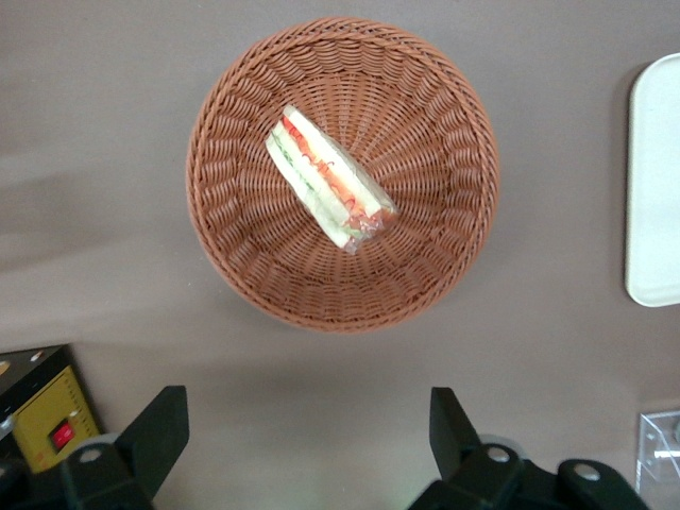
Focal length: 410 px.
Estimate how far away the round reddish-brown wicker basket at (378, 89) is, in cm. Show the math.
Real span ~ 28.6 cm
Opposite edges: (187, 175), (497, 175)
Span in pixels = 497 - 187 = 310 px
Distance = focal length * real span / span in pixels = 410 * 28.6 / 310 = 37.8 cm
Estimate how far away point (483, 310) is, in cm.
48.3
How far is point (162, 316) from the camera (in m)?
0.488
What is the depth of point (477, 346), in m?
0.498
